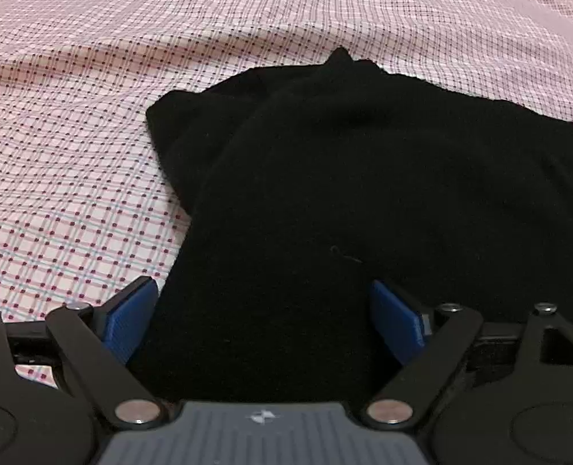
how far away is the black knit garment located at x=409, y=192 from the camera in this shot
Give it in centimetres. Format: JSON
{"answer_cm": 18.3}
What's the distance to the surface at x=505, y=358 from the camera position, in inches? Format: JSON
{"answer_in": 3.6}
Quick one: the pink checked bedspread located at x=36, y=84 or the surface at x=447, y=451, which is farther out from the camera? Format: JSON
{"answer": "pink checked bedspread located at x=36, y=84"}
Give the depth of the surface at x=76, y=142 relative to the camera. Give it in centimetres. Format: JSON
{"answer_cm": 21.2}
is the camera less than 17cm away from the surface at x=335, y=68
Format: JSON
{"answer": false}
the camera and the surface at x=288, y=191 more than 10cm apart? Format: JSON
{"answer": true}
